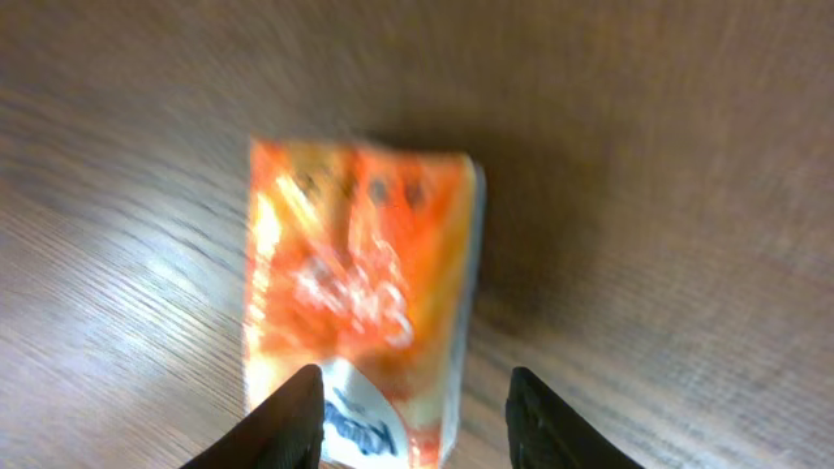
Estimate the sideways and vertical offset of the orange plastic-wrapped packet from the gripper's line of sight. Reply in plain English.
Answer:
In the plane normal to the approach direction, the tool must move to align with the orange plastic-wrapped packet by 0.9 centimeters left and 3.9 centimeters up.
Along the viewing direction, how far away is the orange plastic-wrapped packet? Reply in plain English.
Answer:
Judging by eye, the orange plastic-wrapped packet is 8.8 centimeters from the camera.
